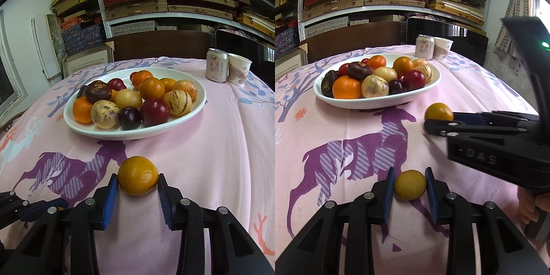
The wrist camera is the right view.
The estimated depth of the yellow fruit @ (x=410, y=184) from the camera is 0.101 m.
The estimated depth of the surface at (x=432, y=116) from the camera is 0.155 m.
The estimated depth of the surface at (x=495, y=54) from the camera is 1.097 m.
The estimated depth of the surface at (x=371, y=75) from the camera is 0.166 m.
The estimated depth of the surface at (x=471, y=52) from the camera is 1.177 m.
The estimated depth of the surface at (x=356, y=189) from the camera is 0.115 m.
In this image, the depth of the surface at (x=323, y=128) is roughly 0.158 m.
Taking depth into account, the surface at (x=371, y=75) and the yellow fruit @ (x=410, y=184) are 0.154 m apart.
